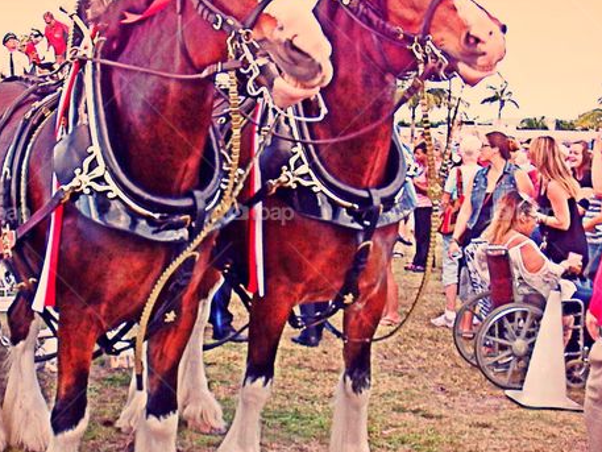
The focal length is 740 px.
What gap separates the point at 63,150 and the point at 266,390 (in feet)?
5.79

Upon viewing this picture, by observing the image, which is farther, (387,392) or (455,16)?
(387,392)

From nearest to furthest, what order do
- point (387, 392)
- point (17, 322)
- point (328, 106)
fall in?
1. point (328, 106)
2. point (17, 322)
3. point (387, 392)

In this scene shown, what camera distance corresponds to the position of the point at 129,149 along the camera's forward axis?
325 cm

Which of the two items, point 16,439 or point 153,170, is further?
point 16,439

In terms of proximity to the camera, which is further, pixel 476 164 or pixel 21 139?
pixel 476 164

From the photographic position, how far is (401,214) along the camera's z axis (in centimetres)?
427

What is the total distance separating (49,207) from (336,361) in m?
4.46

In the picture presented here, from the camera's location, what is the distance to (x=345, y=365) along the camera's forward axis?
4.31m

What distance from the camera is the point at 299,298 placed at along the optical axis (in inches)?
159

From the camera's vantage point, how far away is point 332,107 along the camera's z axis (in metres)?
3.86

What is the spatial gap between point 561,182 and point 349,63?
3.67 m

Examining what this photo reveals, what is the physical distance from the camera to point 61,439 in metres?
3.51

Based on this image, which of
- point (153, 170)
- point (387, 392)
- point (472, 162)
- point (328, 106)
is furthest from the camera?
point (472, 162)

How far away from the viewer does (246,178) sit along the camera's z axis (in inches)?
154

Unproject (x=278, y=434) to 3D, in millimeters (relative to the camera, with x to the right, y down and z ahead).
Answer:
(-166, 1481, 5239)

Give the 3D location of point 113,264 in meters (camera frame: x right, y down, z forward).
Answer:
(-0.85, 0.17, 3.28)

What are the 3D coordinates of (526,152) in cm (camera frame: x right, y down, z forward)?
(246, -81, 842)

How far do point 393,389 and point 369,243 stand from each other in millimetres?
2747

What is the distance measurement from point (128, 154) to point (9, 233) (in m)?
0.85

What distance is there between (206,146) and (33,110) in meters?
1.14

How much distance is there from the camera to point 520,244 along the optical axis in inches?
262

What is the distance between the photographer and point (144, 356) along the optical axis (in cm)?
422
